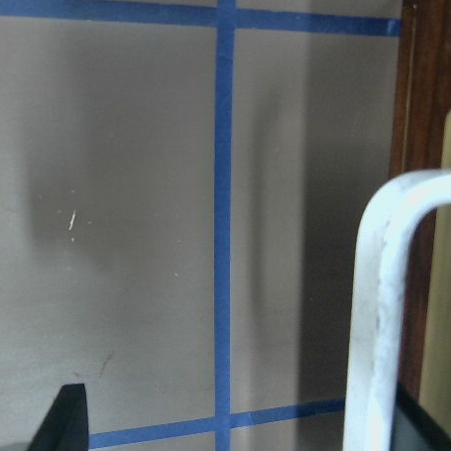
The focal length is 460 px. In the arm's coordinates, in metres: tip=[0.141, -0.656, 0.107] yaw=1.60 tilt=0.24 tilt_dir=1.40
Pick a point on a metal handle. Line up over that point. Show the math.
Metal handle: pixel (384, 315)
Going straight down, the gripper lands at: (166, 298)
Error right in the picture ≈ 0.043 m
Error up in the picture ≈ 0.032 m (as if seen from straight overhead; perspective puts the point's pixel below the landing spot)
Picture right, in the arm's axes = (cos(yaw), sin(yaw)) = (cos(1.60), sin(1.60)) = (-0.029, 1.000)
Picture up, in the arm's axes = (-sin(yaw), cos(yaw)) = (-1.000, -0.029)
Move = error right × picture right + error up × picture up = 0.043 × (-0.029, 1.000) + 0.032 × (-1.000, -0.029) = (-0.033, 0.042) m
Goal = tip + move = (0.141, -0.656) + (-0.033, 0.042) = (0.108, -0.614) m
Distance to move = √((-0.033)² + 0.042²) = 0.053 m
Lined up already (within 0.02 m)? 0.053 ≥ 0.02, so no
